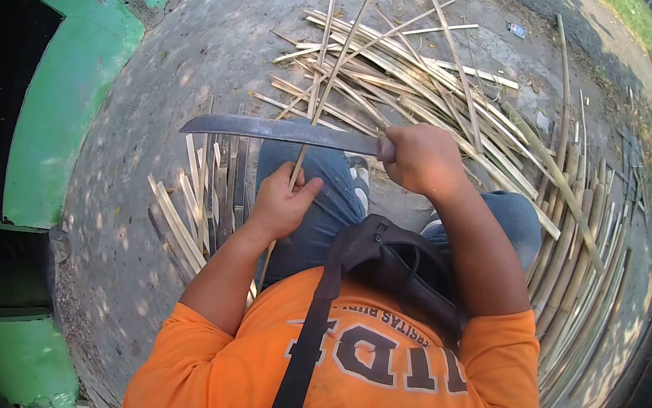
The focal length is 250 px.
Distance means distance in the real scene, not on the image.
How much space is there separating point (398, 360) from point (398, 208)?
0.58 m

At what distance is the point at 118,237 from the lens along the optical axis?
2.746 ft

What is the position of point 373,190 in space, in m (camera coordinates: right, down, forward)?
(0.152, -0.041, 0.778)

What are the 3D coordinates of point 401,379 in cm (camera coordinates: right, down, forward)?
(7.8, 18.3, 20.3)

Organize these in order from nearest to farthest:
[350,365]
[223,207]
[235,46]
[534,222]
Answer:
1. [350,365]
2. [534,222]
3. [223,207]
4. [235,46]

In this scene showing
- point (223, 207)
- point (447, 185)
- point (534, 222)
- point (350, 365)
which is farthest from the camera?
point (223, 207)

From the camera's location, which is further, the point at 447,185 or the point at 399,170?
the point at 399,170

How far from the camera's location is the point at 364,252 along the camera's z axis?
267 mm

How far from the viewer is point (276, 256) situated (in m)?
0.41

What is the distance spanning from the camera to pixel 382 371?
0.22 meters

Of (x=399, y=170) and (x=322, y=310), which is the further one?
(x=399, y=170)

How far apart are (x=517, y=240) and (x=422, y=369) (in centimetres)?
25.3

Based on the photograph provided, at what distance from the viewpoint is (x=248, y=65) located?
2.913 ft

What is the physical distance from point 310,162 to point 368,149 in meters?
0.11

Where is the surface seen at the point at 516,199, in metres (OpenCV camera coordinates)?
(0.329, -0.005, 0.339)

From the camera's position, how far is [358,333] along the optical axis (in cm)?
26.9

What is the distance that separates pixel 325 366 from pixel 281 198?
218 millimetres

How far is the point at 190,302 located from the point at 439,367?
0.33 m

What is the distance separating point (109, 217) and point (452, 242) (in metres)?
1.32

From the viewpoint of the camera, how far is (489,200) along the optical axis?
0.36 metres

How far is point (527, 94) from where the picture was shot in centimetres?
71.3

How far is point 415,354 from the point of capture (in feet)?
0.78

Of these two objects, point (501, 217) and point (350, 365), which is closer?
point (350, 365)
